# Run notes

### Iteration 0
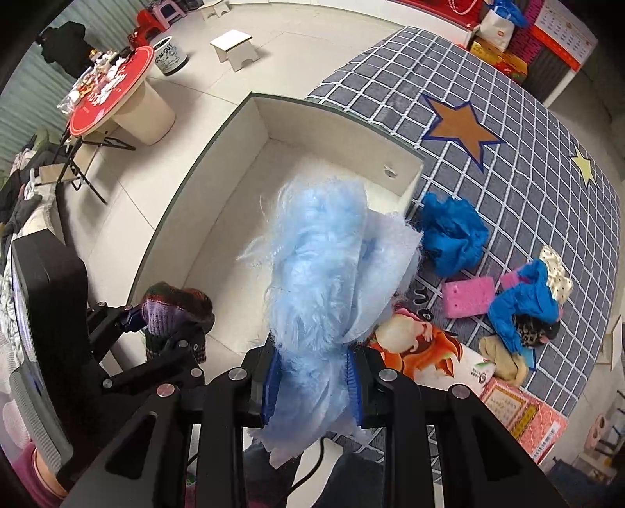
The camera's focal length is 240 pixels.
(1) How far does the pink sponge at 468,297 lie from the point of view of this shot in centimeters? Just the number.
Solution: 22.7

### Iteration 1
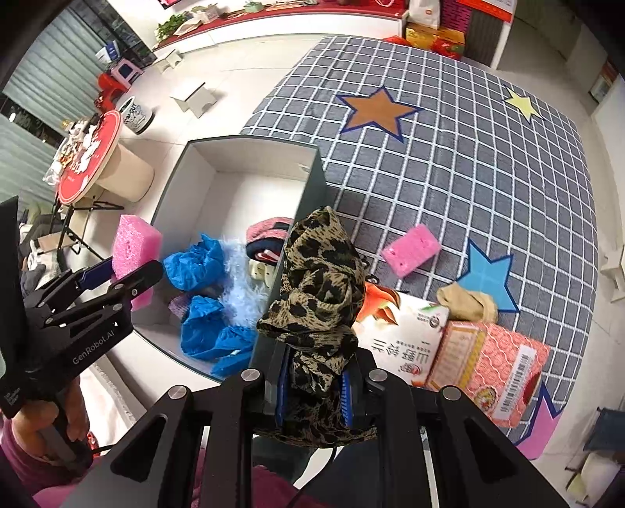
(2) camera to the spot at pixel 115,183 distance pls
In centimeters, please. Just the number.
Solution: 92.3
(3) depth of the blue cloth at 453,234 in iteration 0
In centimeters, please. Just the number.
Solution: 22.5
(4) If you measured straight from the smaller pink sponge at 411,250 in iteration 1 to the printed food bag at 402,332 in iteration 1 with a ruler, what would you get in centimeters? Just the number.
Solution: 10.4
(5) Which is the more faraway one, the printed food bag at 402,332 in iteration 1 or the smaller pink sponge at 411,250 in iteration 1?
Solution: smaller pink sponge
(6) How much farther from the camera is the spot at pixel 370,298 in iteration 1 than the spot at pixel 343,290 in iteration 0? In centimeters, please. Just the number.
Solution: 13.0
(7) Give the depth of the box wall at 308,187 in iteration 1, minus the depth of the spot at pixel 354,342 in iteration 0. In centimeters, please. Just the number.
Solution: 13.7
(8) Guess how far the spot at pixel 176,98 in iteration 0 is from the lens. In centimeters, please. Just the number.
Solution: 101.9
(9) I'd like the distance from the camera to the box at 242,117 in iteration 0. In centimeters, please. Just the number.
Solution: 20.9
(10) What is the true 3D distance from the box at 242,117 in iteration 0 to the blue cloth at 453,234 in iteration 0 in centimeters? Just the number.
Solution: 25.5
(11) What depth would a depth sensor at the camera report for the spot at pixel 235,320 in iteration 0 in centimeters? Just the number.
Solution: 26.3
